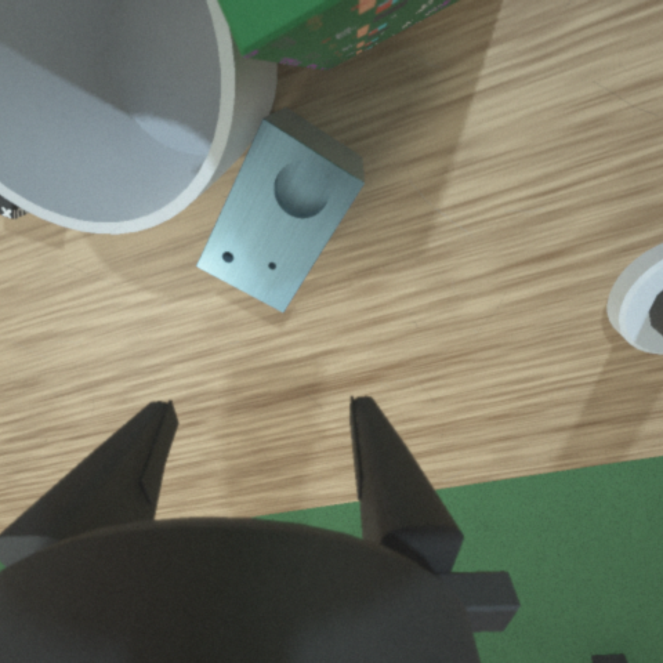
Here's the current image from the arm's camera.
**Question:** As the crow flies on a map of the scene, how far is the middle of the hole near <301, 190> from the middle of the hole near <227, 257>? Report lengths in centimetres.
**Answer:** 5.8

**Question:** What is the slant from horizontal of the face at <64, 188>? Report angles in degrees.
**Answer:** 89

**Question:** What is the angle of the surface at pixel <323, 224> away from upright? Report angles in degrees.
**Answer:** 90

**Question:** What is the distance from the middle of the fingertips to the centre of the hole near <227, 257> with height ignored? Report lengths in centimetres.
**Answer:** 5.1

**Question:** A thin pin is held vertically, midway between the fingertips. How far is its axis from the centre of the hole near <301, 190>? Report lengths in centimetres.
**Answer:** 2.4

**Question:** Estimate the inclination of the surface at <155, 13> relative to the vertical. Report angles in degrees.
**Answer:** 90

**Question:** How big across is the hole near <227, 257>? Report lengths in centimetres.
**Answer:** 0.7

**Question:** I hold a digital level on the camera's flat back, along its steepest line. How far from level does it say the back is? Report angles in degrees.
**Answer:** 32

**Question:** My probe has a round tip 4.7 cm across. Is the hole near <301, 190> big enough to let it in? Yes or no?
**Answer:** No.

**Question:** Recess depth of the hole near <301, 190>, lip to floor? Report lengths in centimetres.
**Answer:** 1.0

